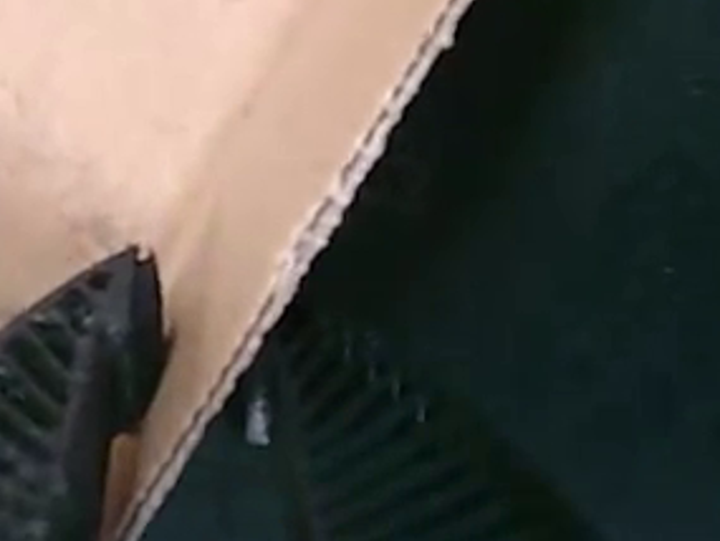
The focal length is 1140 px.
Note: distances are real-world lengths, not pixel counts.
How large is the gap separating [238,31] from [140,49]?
0.040ft

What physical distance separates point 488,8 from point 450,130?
0.053ft

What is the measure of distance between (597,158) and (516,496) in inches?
2.42

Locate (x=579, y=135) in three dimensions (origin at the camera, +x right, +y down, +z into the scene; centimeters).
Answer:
(2.8, -1.7, 14.8)

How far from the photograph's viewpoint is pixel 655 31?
144 mm

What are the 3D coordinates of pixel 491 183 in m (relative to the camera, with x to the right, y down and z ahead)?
(0.017, -0.011, 0.149)

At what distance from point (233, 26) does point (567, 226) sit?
0.051 metres

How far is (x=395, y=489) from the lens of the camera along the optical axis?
0.333 ft

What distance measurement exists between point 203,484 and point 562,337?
0.173ft

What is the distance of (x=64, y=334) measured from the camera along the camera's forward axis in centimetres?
11.9

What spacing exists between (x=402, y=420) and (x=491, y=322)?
0.049m

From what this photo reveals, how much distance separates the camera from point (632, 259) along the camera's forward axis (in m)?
0.155

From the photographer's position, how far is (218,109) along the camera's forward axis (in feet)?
0.458

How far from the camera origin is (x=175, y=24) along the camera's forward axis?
136 millimetres

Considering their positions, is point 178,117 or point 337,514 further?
point 178,117

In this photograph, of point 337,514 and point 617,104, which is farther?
point 617,104

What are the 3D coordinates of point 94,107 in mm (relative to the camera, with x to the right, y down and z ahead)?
(-33, -20, 139)

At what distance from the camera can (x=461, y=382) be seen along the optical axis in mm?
159

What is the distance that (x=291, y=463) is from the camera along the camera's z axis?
104 mm

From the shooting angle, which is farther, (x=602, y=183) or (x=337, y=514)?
(x=602, y=183)

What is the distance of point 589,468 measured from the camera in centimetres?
16.5
